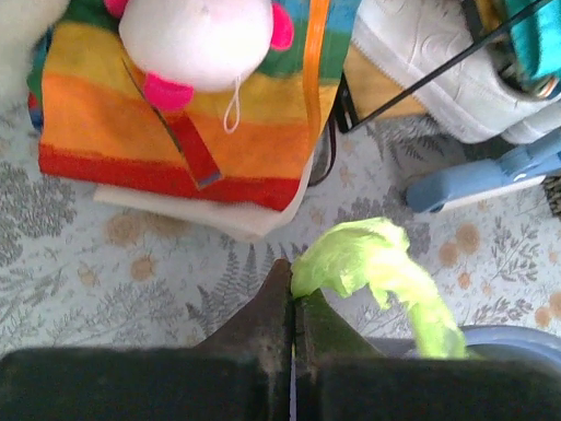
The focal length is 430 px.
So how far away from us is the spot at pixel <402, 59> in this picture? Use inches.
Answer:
18.0 in
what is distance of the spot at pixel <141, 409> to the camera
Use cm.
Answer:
3.2 cm
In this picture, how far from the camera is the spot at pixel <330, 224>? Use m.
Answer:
0.466 m
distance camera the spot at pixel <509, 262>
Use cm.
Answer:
55.8 cm
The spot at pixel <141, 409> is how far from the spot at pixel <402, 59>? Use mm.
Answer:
484 mm
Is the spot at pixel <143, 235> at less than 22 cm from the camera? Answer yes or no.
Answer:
no
